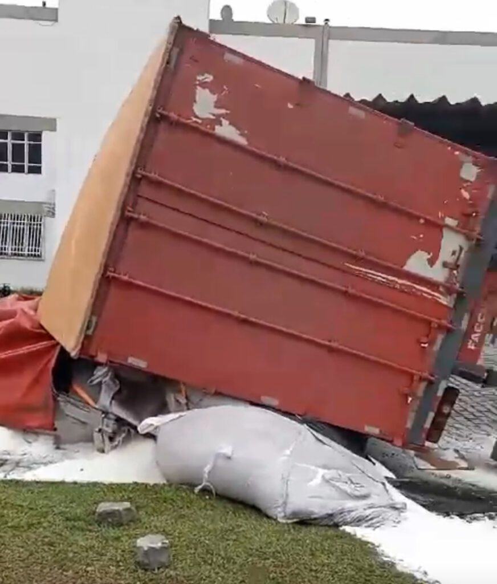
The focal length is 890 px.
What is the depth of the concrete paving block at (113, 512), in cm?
401.6
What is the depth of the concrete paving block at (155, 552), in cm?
356.8
